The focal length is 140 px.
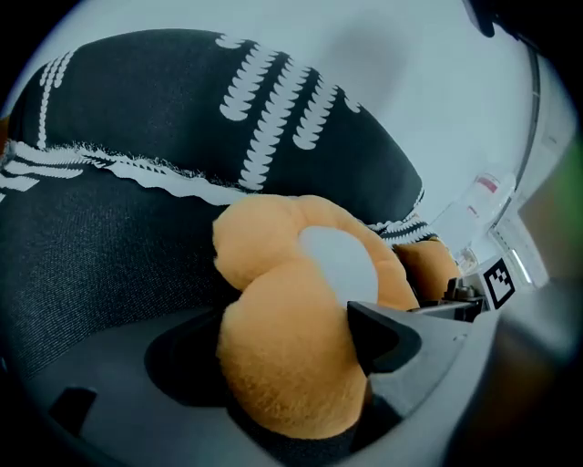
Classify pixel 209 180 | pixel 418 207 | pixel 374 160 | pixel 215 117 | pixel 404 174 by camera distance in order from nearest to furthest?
pixel 215 117, pixel 209 180, pixel 374 160, pixel 404 174, pixel 418 207

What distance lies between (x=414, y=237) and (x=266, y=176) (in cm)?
57.3

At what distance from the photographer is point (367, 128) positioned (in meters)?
0.249

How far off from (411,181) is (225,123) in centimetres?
56.4

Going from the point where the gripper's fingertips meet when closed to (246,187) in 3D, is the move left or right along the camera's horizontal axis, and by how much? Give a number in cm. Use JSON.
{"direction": "left", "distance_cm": 9.1}

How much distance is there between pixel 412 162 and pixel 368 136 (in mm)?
302

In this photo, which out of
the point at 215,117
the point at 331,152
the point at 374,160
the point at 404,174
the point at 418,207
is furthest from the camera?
the point at 418,207

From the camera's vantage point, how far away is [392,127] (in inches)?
11.74

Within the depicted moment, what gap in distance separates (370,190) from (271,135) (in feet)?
0.929

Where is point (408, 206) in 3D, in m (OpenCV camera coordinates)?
(0.450, -0.109, 0.428)

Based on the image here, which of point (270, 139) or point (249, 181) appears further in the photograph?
point (249, 181)

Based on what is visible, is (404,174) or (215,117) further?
(404,174)

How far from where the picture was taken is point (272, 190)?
0.861ft

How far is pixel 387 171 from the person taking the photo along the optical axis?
1.063ft

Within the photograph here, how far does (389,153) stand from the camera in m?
0.298

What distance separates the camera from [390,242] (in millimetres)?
434

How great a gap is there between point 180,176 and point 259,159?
0.142 metres

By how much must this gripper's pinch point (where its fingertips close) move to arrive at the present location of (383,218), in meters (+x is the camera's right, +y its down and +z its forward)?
(0.298, -0.109, 0.296)

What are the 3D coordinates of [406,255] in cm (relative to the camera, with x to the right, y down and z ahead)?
(36.3, 6.4, 35.6)

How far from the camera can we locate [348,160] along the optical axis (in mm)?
274

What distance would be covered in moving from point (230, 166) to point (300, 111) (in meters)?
0.159

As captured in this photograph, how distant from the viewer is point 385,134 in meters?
0.276

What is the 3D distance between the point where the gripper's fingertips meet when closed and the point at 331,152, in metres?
0.276

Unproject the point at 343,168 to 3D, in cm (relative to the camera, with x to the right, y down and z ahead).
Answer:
(12.0, -15.0, 28.1)

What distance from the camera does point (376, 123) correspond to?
9.95 inches

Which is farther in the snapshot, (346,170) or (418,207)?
(418,207)
